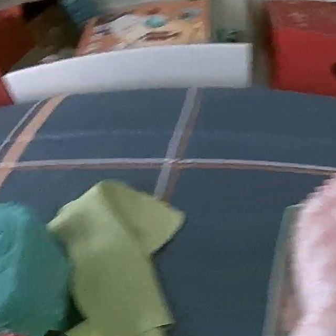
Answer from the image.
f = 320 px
Which of the spot at (106,168) and the green cloth located at (118,258) is at the front, depth-wise?
the green cloth located at (118,258)
Which of the spot at (87,79) and the spot at (140,157) is at the front, depth-wise?
the spot at (140,157)
Which of the spot at (103,128) and the spot at (143,183) is at the front, depth-wise?
the spot at (143,183)
Which of the spot at (239,209) and the spot at (55,197) is at the front, depth-wise?
the spot at (239,209)
What is the true 3D distance from the green cloth located at (118,258) to the spot at (140,157)?
12.2 cm
Please estimate how far the spot at (87,79) lies from the spot at (103,128).
15.0 cm
